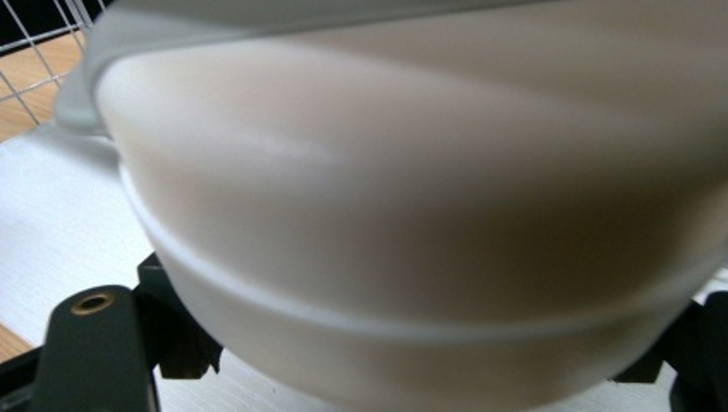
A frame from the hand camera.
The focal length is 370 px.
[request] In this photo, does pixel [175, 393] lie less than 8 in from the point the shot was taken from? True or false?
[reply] true
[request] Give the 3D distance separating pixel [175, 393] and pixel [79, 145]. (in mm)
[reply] 191
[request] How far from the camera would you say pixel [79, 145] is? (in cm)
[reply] 23.3
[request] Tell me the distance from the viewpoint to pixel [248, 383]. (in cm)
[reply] 12.6
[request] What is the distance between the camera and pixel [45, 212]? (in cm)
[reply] 19.0
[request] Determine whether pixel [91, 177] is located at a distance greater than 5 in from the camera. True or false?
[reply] true
